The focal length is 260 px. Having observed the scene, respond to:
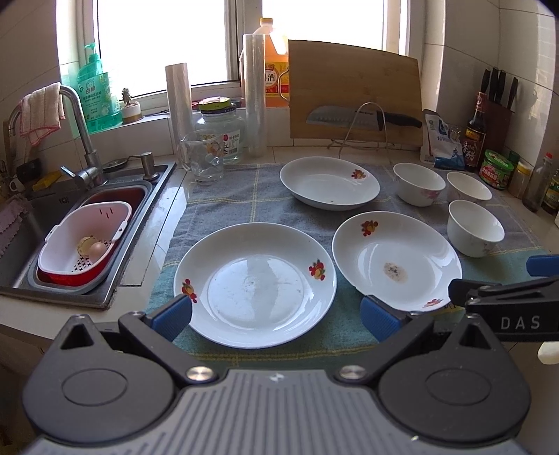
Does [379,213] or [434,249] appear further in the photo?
[379,213]

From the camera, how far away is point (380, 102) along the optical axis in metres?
0.541

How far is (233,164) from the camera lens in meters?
0.570

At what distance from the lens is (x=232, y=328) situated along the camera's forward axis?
0.256 metres

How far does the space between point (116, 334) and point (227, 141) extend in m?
0.517

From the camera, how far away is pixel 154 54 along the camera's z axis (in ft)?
1.938

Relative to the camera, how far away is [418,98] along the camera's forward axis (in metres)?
0.540

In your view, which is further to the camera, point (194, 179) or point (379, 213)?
point (194, 179)

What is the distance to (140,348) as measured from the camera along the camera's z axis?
2.87 inches

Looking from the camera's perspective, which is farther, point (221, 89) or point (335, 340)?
point (221, 89)

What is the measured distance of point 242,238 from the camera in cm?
34.2

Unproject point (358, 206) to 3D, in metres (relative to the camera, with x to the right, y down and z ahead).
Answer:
(0.130, -0.045, 0.399)

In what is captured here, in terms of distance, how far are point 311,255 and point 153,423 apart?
0.935 feet

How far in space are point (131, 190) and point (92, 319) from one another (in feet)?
1.144

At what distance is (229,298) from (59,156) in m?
0.771

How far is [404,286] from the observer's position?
0.294 metres

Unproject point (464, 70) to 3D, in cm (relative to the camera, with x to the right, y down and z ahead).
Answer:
(56.4, -49.3, 50.9)

